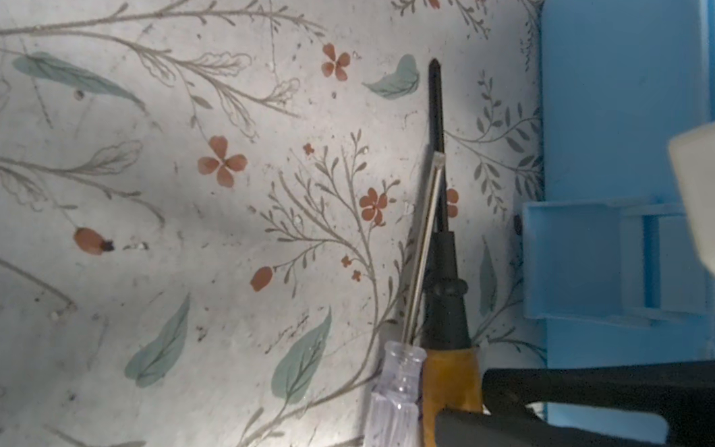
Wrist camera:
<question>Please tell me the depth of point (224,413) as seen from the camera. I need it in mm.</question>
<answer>135 millimetres.</answer>
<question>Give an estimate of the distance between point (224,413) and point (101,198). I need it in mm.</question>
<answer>My estimate is 69 millimetres.</answer>
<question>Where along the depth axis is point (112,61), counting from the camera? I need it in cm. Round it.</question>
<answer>12 centimetres or so.</answer>
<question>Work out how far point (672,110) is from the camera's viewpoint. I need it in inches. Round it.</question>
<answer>Looks like 7 inches.</answer>
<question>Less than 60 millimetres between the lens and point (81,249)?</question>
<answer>No.</answer>
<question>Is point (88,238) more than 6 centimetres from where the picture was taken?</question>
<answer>Yes.</answer>
